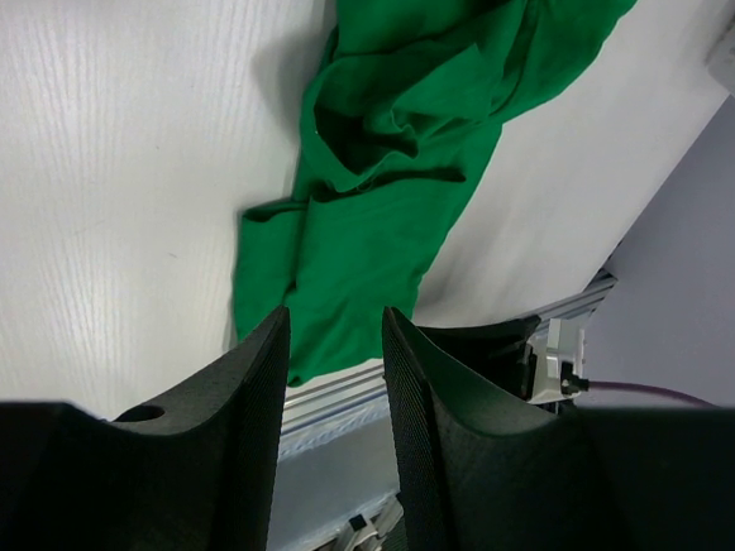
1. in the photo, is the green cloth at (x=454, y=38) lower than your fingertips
no
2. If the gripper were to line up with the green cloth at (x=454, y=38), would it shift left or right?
right
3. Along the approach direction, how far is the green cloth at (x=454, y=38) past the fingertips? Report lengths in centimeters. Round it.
18 cm
